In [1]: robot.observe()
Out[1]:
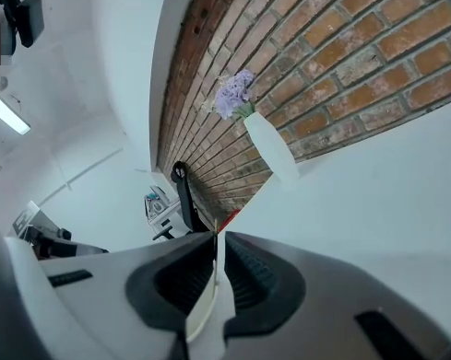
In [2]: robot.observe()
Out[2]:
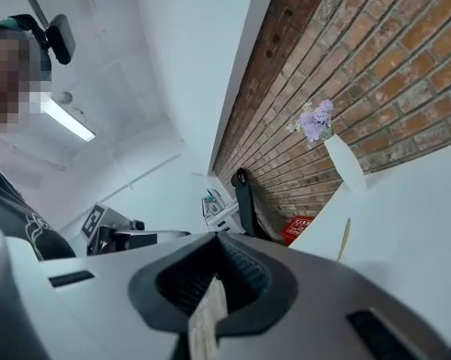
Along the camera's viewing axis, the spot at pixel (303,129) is 39.3 centimetres out.
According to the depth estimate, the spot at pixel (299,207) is 96.3 centimetres from the camera.
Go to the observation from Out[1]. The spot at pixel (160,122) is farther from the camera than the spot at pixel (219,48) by 69.0 centimetres.
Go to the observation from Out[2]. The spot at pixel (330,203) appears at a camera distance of 47.9 centimetres.
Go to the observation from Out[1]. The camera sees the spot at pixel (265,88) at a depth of 37.7 centimetres.
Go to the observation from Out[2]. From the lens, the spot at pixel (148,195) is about 257.9 centimetres away.
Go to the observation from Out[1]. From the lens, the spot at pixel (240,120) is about 53.0 centimetres away.
